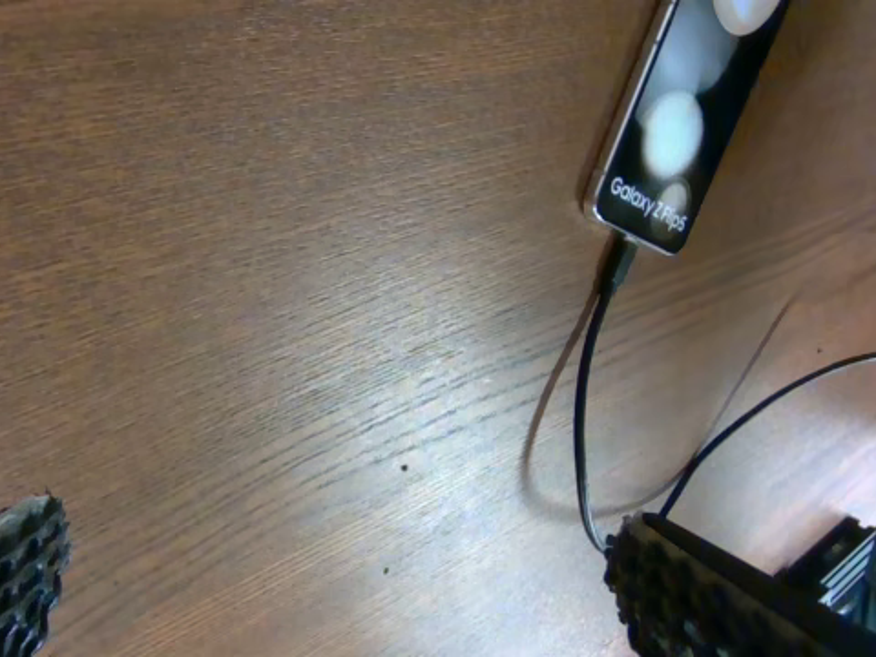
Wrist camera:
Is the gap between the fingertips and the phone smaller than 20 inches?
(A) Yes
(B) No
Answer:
(A) Yes
